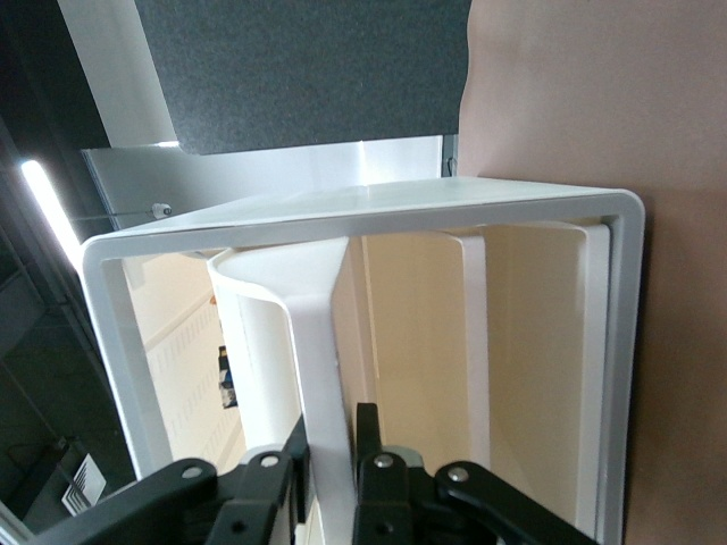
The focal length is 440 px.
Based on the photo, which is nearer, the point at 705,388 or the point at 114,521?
the point at 114,521

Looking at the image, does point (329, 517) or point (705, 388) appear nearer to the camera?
point (329, 517)

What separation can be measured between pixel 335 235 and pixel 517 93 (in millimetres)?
273

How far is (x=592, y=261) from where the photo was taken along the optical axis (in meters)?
0.238

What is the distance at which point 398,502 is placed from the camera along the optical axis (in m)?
0.095

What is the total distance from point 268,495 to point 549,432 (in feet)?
0.951

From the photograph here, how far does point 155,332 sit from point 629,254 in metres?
0.278

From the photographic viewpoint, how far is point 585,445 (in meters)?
0.269

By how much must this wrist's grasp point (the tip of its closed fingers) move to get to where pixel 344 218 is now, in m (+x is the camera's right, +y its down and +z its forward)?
(-0.001, -0.092, 0.056)

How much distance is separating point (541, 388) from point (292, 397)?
0.196m

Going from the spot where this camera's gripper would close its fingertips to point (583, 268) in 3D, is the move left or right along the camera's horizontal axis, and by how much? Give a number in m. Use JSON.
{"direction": "right", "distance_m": 0.131}

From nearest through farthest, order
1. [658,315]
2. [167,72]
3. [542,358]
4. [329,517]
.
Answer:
[329,517]
[658,315]
[542,358]
[167,72]

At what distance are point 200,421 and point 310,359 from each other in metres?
0.243

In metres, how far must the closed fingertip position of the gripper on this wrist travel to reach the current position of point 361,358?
0.046

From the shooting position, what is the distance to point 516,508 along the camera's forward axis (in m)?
0.098

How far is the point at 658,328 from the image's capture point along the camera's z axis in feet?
0.743

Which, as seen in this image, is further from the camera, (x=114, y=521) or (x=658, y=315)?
(x=658, y=315)

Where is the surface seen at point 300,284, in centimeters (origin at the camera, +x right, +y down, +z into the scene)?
(-2.2, 0.2, 14.5)

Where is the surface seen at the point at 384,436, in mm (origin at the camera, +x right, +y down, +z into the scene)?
(18, 168, 464)

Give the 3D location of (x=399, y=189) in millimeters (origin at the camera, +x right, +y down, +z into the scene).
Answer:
(27, -75, 373)

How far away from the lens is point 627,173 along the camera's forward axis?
0.798 feet

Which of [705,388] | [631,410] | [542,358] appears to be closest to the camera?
[705,388]

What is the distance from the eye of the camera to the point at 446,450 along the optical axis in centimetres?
40.9

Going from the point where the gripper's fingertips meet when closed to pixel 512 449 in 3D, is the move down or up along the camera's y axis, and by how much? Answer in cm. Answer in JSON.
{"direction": "down", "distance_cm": 10.3}

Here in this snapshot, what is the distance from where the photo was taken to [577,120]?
0.293 metres

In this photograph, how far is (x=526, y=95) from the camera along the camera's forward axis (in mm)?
376

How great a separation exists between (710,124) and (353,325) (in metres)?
0.172
